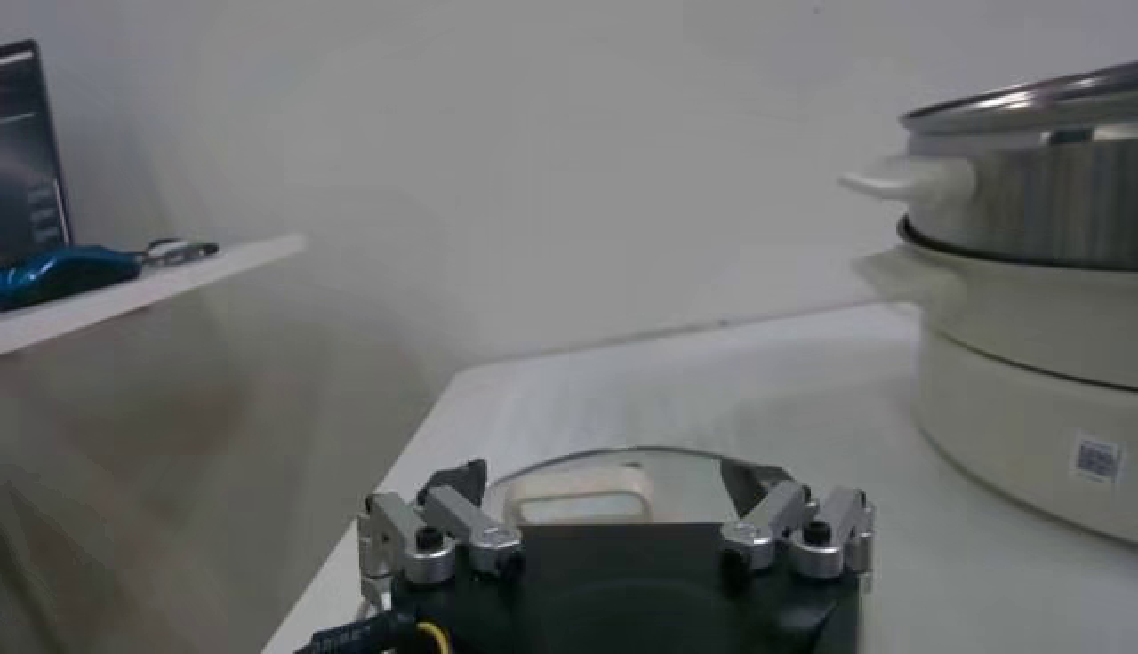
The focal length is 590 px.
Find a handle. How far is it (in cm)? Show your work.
Position in the image: (918, 180)
Edge pixels: (845, 175), (975, 184)
Size in the image = √((975 - 845)² + (184 - 175)²) = 130 px
True size ≈ 7.4 cm
Distance from the camera = focal length × true size / size in the image = 590 × 7.4 / 130 = 33.6 cm
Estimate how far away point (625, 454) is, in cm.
46.8
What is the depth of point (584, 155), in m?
0.664
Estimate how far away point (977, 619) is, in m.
0.269
